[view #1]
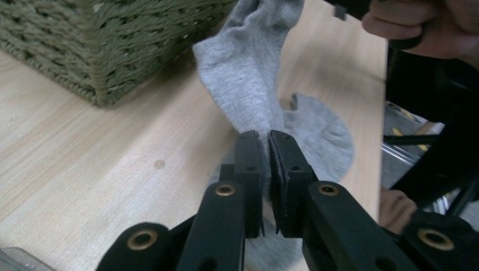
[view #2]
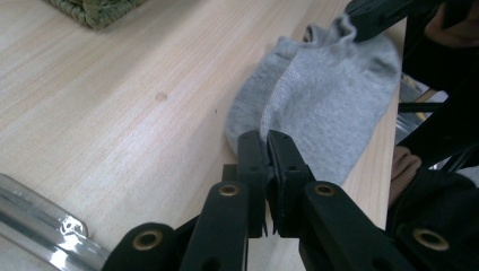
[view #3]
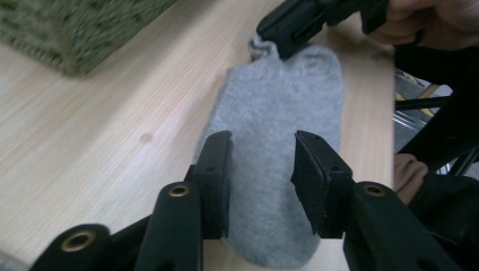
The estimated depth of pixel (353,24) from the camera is 26 centimetres.
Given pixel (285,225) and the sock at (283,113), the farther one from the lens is the sock at (283,113).
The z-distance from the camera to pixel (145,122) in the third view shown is 14 centimetres.
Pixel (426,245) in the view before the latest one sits 5 centimetres from the camera.
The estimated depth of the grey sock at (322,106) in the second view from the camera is 15 centimetres.
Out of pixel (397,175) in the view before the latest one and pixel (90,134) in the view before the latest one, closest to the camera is pixel (90,134) in the view before the latest one.
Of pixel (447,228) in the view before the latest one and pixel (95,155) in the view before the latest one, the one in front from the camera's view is pixel (95,155) in the view before the latest one.
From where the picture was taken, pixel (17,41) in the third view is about 13 centimetres away.
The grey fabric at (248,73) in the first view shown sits 13 centimetres from the camera.
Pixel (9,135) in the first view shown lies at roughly 13 centimetres from the camera.
